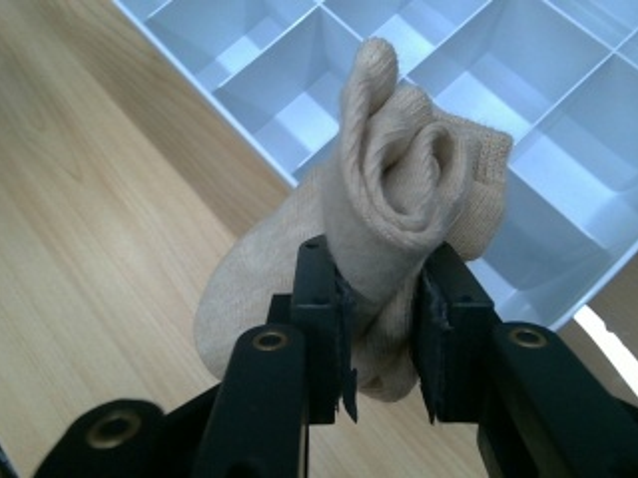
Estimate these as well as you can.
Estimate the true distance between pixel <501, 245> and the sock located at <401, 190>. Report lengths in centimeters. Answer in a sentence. Pixel <501, 245> and the sock located at <401, 190> sit about 16.8 centimeters from each other.
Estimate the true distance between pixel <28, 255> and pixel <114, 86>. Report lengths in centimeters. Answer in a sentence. Pixel <28, 255> and pixel <114, 86> sit about 12.4 centimeters from each other.
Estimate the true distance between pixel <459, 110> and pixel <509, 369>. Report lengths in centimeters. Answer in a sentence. Pixel <459, 110> and pixel <509, 369> sit about 22.7 centimeters from each other.
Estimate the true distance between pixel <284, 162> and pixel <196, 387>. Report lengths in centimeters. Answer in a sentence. Pixel <284, 162> and pixel <196, 387> sit about 13.9 centimeters from each other.
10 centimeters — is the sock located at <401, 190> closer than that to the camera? yes
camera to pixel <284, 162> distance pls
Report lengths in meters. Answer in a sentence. Along the camera's viewing axis, pixel <284, 162> is 0.265 meters out.
